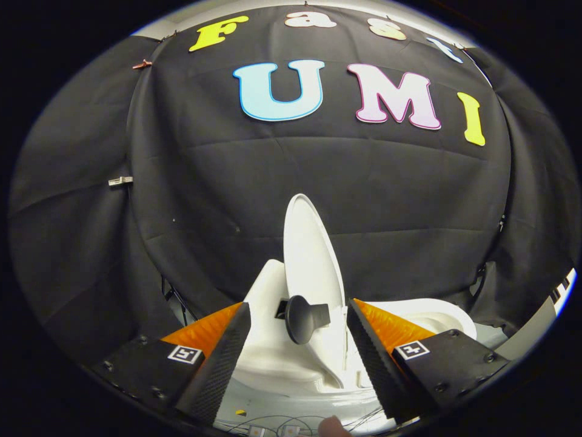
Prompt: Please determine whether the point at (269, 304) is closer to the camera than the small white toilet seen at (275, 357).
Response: No

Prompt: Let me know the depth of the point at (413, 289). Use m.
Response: Approx. 0.821 meters

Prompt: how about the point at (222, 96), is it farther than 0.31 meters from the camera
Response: Yes

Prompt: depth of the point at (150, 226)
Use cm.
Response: Approx. 73.6 centimeters

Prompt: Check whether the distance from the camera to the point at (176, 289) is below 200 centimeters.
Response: Yes

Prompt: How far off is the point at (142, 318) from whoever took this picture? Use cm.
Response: Approx. 66.9 centimeters

